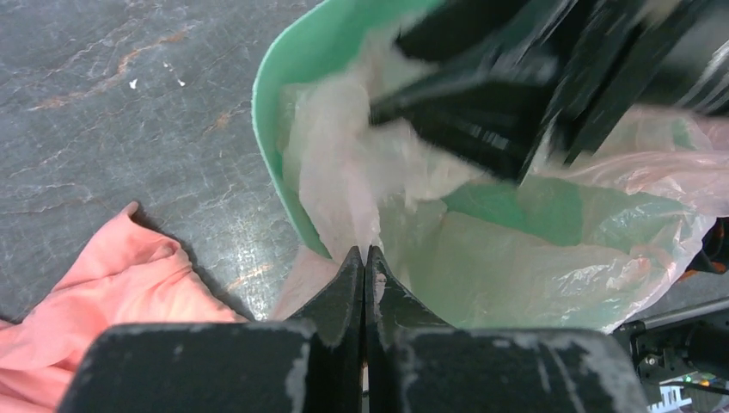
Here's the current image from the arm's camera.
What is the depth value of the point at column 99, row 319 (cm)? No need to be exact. It's 36 cm away.
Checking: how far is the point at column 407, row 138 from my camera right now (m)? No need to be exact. The point at column 407, row 138 sits about 0.18 m away.
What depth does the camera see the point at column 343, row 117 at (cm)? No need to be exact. 18 cm from the camera.
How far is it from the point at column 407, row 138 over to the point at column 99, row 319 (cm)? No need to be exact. 37 cm or so.
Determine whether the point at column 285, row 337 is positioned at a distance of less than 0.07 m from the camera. yes
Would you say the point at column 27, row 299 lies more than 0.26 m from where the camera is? yes
